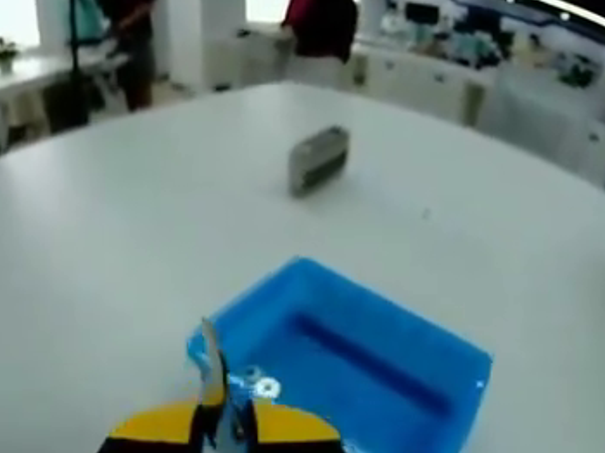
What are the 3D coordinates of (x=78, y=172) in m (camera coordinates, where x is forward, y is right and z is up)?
(0.496, -0.349, 0.088)

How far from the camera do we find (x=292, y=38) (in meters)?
1.732

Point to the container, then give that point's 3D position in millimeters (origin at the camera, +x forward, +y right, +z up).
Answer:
[372,370], at (263, 57, -109)

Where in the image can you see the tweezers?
(211, 381)

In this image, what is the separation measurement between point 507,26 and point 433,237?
5.337 metres

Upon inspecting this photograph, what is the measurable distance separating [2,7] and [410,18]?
5.234 m

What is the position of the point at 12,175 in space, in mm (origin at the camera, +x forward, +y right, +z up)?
(471, -481, 88)

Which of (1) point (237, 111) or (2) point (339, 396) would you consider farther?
(1) point (237, 111)

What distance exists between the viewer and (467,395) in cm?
21.4

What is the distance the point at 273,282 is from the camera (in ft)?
0.871

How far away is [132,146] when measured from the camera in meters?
0.593

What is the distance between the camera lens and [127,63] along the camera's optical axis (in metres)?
2.032

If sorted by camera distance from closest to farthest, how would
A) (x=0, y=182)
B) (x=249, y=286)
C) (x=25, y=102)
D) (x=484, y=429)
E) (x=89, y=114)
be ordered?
(x=484, y=429) → (x=249, y=286) → (x=0, y=182) → (x=89, y=114) → (x=25, y=102)

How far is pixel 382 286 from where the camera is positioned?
0.354 m

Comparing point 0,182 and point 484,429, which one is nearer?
point 484,429

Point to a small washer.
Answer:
(261, 388)

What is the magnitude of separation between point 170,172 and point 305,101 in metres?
0.535

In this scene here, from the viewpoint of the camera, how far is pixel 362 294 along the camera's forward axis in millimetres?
264

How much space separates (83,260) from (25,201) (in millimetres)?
197

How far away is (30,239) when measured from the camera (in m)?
0.342
